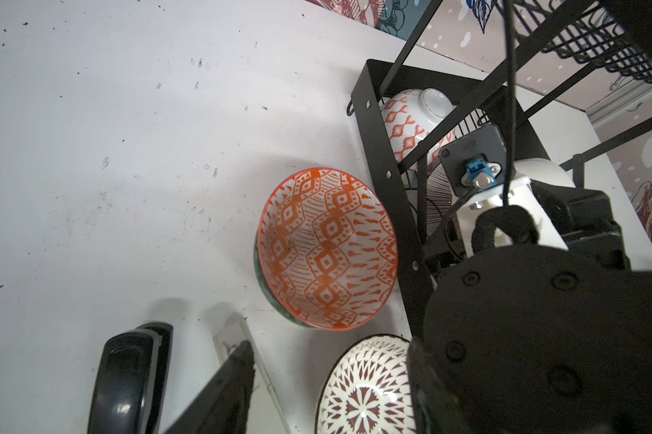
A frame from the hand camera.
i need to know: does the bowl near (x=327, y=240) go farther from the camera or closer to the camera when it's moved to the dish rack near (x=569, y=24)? closer
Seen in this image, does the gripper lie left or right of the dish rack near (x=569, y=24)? left
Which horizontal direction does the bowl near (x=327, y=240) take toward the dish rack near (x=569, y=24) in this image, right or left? right
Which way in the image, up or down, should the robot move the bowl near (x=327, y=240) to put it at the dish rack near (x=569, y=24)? up
